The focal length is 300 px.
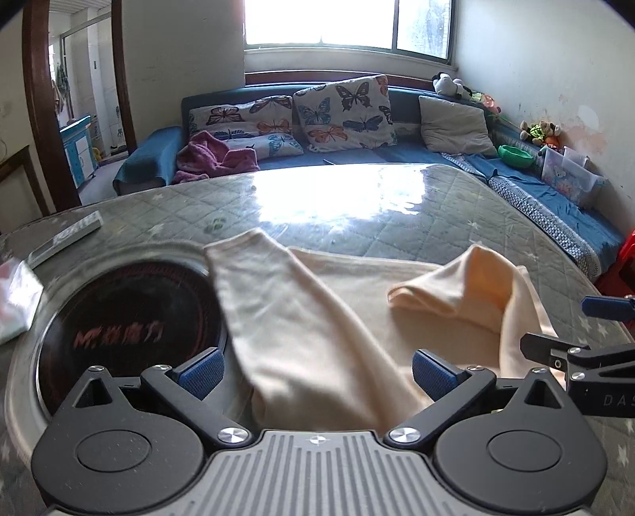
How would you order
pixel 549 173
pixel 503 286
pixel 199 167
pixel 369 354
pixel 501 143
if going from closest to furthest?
pixel 369 354 < pixel 503 286 < pixel 199 167 < pixel 549 173 < pixel 501 143

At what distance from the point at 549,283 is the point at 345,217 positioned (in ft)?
0.949

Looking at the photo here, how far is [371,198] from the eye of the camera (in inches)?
16.74

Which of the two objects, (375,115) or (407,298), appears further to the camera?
(375,115)

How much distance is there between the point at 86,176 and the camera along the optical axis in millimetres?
2222

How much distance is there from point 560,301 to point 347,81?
67.54 inches

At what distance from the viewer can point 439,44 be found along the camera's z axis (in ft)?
6.715

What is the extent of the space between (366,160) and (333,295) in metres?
1.425

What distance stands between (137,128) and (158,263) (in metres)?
1.756

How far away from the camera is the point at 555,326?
241mm

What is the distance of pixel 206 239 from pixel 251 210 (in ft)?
0.272

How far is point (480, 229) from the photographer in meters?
0.376

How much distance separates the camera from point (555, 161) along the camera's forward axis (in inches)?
51.77

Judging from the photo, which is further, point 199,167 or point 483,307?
point 199,167

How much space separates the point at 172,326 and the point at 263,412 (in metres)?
0.131

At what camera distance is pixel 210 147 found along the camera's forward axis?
127.9 centimetres

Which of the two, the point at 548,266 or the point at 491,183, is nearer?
the point at 548,266

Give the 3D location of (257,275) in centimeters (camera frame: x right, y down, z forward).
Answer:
(-5.9, -0.4, 28.1)

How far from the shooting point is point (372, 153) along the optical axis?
1.570 m

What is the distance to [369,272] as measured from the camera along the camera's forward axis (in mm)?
292

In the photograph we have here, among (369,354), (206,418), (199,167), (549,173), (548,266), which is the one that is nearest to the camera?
(206,418)

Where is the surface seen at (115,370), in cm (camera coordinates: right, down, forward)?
(-17.7, 7.9, 20.3)

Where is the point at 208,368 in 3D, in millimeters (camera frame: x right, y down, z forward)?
(-48, 39, 119)
